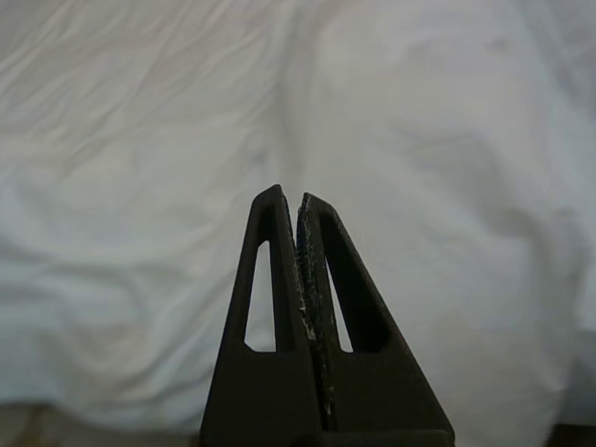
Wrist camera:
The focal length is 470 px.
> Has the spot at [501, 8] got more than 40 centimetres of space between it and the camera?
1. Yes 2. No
1. Yes
